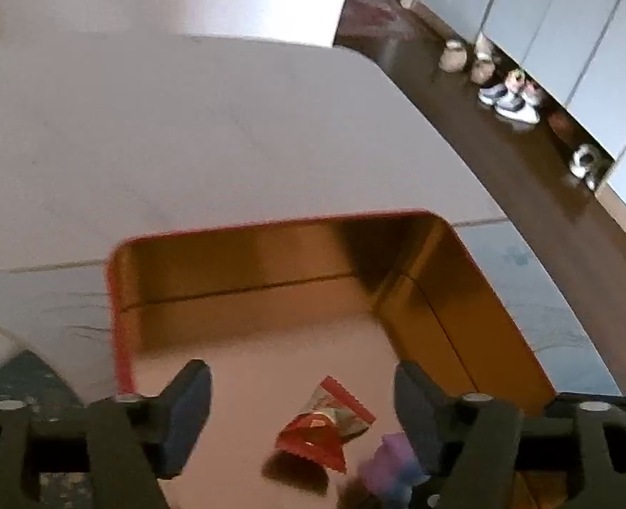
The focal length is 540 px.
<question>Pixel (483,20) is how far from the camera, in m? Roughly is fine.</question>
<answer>2.36 m</answer>
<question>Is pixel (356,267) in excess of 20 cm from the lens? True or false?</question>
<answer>true</answer>
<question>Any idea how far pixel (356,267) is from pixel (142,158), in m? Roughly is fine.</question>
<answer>0.17 m</answer>
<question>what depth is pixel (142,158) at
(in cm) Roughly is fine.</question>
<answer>37 cm</answer>
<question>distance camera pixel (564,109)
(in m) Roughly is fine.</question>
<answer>2.11 m</answer>
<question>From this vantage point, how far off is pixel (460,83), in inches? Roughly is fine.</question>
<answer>92 in</answer>
